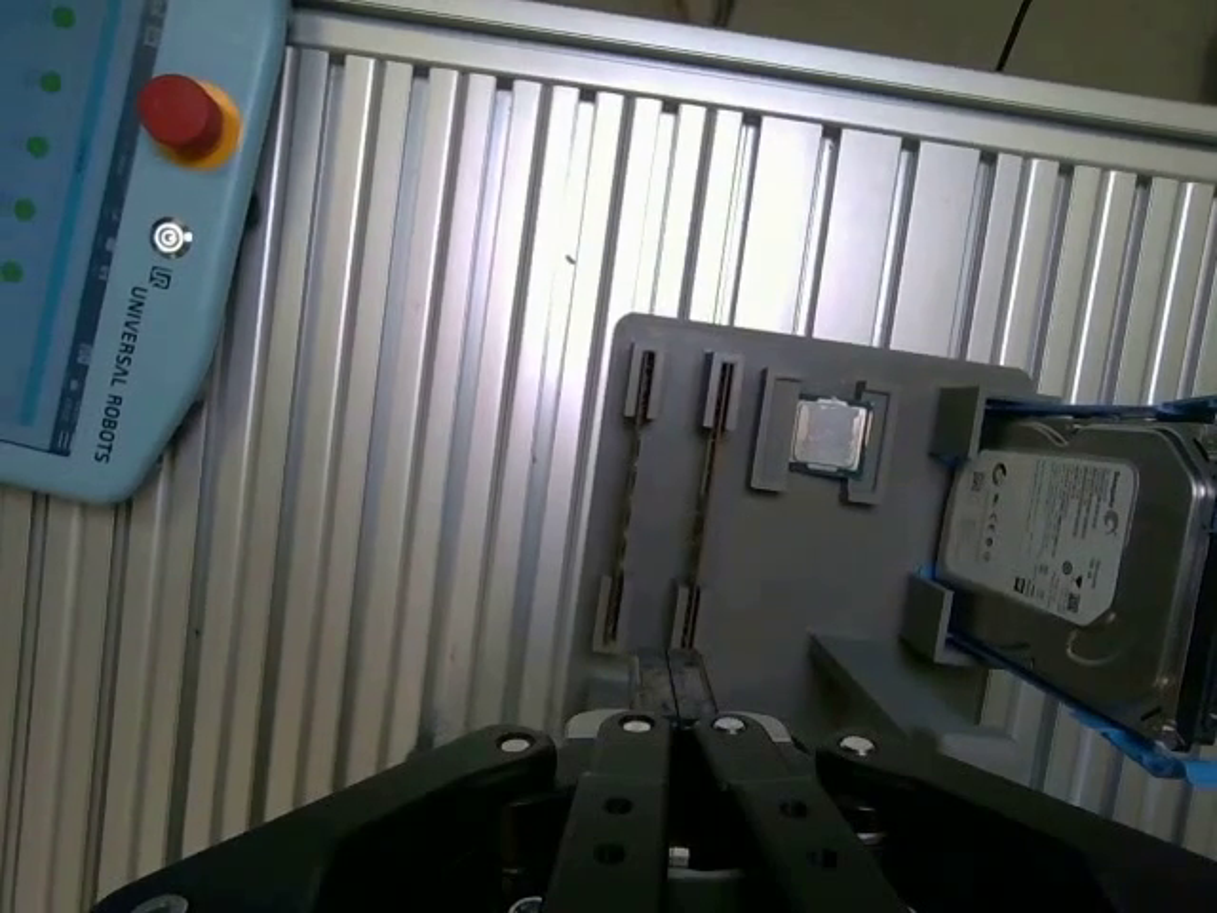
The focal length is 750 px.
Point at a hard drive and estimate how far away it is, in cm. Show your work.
Position in the image: (1063, 541)
Endpoints: (1077, 419), (1077, 704)
Apparent size = 704 − 419 = 285 px
Actual size ≈ 10.4 cm
Depth = focal length × actual size ÷ apparent size = 750 × 10.4 ÷ 285 = 27.4 cm
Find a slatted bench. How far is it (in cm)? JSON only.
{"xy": [438, 478], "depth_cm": 36.8}
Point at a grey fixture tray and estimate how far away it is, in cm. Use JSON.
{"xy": [771, 628], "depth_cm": 36.9}
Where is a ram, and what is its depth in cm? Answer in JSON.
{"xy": [708, 497], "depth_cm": 36.0}
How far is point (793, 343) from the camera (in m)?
0.360
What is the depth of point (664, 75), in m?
0.354
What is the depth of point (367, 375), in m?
0.364
